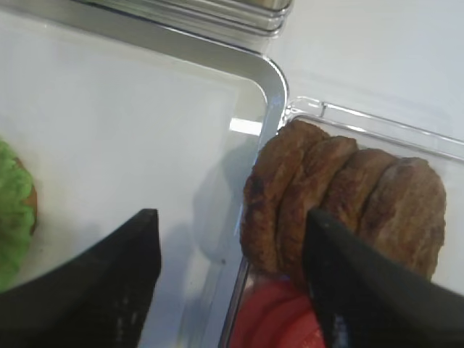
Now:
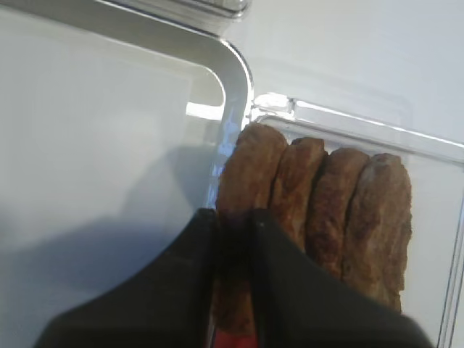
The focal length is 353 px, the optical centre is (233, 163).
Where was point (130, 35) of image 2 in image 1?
[189, 55]
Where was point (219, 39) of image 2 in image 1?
[261, 56]
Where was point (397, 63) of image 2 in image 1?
[434, 75]
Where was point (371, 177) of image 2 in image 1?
[392, 175]
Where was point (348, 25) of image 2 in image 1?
[384, 40]
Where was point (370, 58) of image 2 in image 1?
[405, 70]
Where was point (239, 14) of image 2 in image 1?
[276, 31]
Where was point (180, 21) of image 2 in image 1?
[228, 42]
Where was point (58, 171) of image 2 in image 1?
[130, 162]
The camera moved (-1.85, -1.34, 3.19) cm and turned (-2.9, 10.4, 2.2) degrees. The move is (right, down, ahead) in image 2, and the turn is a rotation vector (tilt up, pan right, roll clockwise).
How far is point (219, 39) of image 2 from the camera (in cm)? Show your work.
Same point in image 1: (261, 56)
Lens distortion: small
With the camera's turn undone = (261, 56) rotated by (2.9, -10.4, -2.2) degrees = (192, 36)
Parallax in x = 192 - 219 = -27 px
Pixels from centre = 192 - 233 = -41 px
Depth = (focal length * move right - pixels from centre * move ahead) / parallax = (353 * (-1.85) - (-41) * 3.19) / (-27) = (-653.05 - (-130.79)) / (-27) = -522.26 / (-27) = 19.3 cm
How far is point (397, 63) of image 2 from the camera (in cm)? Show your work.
Same point in image 1: (434, 75)
Lens distortion: small
With the camera's turn undone = (434, 75) rotated by (2.9, -10.4, -2.2) degrees = (355, 58)
Parallax in x = 355 - 397 = -42 px
Pixels from centre = 355 - 233 = 122 px
Depth = (focal length * move right - pixels from centre * move ahead) / parallax = (353 * (-1.85) - 122 * 3.19) / (-42) = (-653.05 - 389.18) / (-42) = -1042.23 / (-42) = 24.8 cm
